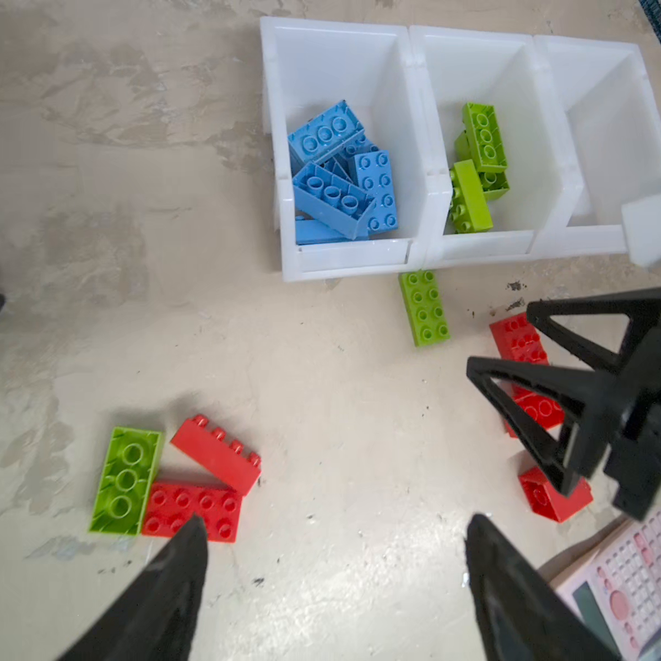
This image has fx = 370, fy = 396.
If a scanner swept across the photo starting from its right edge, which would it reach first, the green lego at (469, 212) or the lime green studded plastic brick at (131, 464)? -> The green lego.
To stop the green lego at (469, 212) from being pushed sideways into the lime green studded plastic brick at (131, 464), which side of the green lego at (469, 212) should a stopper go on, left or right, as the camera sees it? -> Left.
